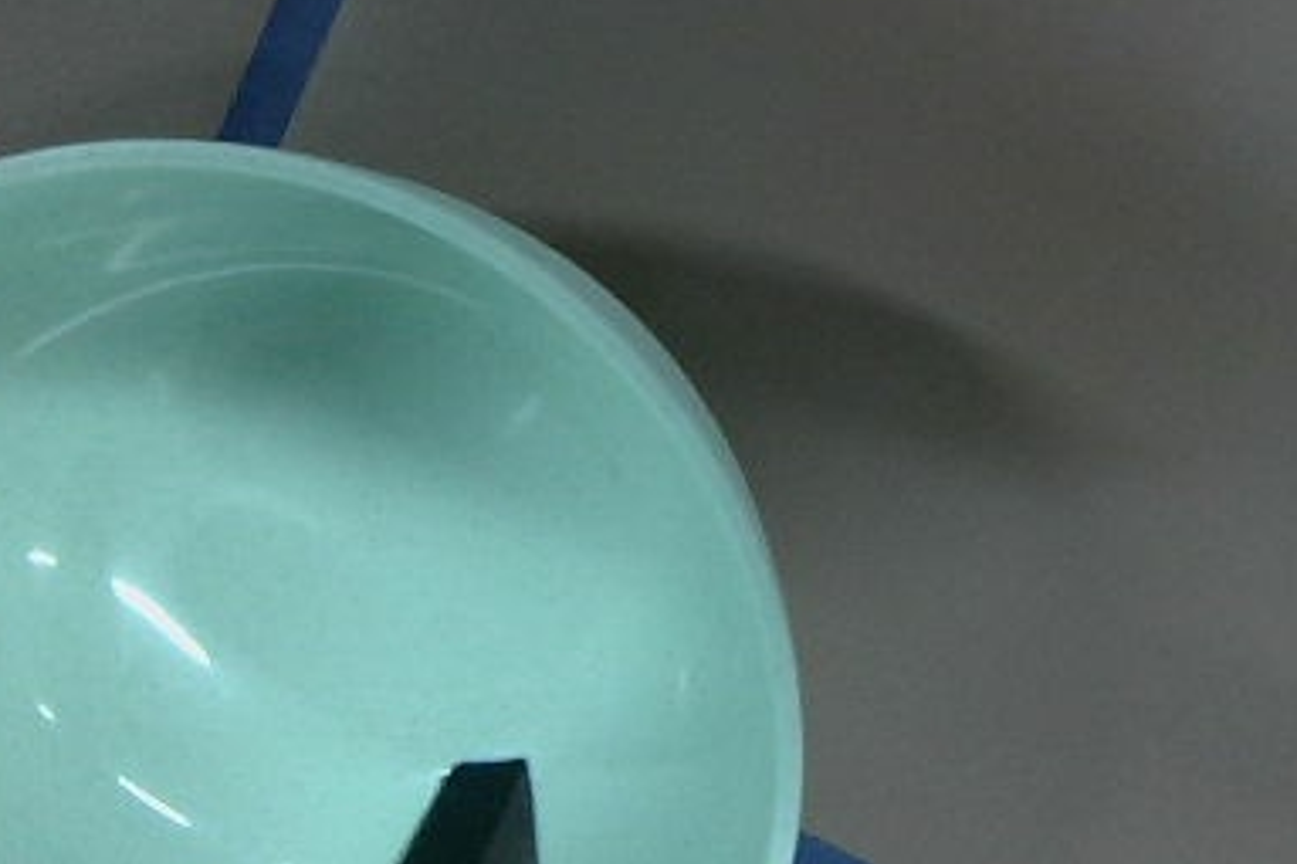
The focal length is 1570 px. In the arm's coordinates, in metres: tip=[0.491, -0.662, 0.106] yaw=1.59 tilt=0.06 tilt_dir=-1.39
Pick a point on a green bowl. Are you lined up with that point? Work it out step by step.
Green bowl: pixel (238, 489)
Spot straight below the gripper: (998, 505)
Error right in the picture ≈ -0.120 m
Error up in the picture ≈ 0.006 m
Picture right, in the arm's axes = (cos(yaw), sin(yaw)) = (cos(1.59), sin(1.59)) = (-0.019, 1.000)
Picture up, in the arm's axes = (-sin(yaw), cos(yaw)) = (-1.000, -0.019)
Move = error right × picture right + error up × picture up = -0.120 × (-0.019, 1.000) + 0.006 × (-1.000, -0.019) = (-0.004, -0.120) m
New position = tip + move = (0.491, -0.662) + (-0.004, -0.120) = (0.487, -0.782) m
Distance to move = √((-0.004)² + (-0.120)²) = 0.120 m
Lined up (within 0.02 m)? 0.120 ≥ 0.02, so no
